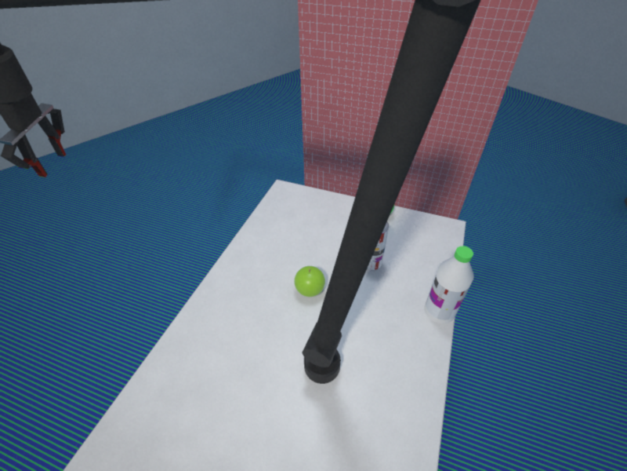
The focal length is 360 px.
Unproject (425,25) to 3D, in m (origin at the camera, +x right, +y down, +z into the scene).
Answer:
(0.073, -0.138, 0.237)

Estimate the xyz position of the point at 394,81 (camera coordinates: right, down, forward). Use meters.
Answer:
(0.062, -0.117, 0.275)

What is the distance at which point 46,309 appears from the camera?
1540 millimetres

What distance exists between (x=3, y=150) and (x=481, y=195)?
2.065m

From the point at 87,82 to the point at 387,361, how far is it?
8.494 feet

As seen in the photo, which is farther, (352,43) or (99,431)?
(352,43)

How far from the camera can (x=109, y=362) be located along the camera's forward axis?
1371 millimetres

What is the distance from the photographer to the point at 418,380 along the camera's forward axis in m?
0.685

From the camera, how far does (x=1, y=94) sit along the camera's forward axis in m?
0.475

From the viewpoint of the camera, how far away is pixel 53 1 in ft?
1.128

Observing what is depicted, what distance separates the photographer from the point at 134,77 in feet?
8.170

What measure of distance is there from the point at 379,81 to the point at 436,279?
65.0cm

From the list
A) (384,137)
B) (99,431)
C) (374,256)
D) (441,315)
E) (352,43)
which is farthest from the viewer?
(352,43)

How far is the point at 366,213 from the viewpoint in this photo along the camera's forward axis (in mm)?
366

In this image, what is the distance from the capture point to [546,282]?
1.608 meters

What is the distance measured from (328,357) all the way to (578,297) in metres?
1.461

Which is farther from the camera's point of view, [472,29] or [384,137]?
[472,29]
